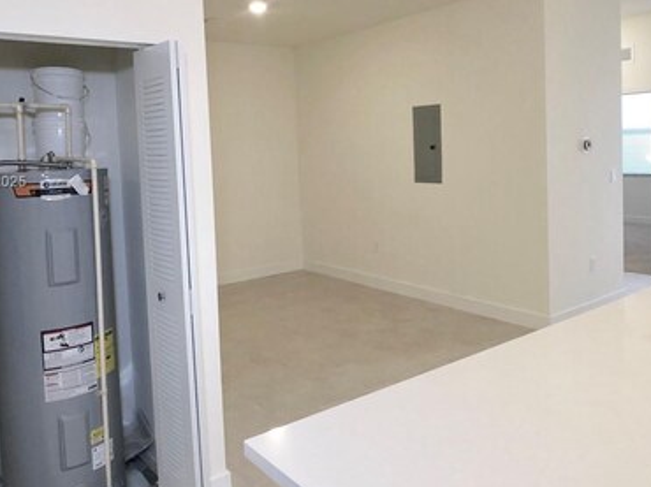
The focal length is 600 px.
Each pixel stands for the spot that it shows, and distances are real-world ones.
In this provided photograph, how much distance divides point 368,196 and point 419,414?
5.00m

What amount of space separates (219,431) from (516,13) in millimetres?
3697

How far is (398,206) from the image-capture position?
5.95 m

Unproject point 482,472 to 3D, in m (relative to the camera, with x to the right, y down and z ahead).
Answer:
(0.30, 0.43, 1.16)

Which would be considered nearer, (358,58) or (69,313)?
(69,313)

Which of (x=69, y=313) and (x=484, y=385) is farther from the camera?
(x=69, y=313)

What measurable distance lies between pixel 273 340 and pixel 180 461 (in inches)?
91.6

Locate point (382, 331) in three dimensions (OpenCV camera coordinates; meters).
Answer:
(0.47, 0.70, 4.90)

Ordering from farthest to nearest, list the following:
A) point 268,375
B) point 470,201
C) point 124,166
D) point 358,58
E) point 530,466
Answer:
1. point 358,58
2. point 470,201
3. point 268,375
4. point 124,166
5. point 530,466

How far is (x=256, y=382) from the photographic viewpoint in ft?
13.0

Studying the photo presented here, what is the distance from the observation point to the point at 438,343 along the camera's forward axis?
453cm

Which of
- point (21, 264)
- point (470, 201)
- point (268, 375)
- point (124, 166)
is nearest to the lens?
point (21, 264)

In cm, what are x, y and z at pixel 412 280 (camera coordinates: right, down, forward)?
(87, 35, 590)

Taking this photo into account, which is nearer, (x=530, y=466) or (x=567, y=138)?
(x=530, y=466)

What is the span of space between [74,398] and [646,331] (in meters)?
2.19

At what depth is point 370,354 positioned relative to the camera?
4389 mm

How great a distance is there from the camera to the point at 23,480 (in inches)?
102

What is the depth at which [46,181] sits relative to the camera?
2.41 m

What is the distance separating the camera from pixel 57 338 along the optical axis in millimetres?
2516

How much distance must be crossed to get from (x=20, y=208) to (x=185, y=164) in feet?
2.33

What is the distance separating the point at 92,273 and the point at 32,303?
241 mm

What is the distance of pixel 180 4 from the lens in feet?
7.80

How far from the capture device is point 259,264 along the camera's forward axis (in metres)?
7.04
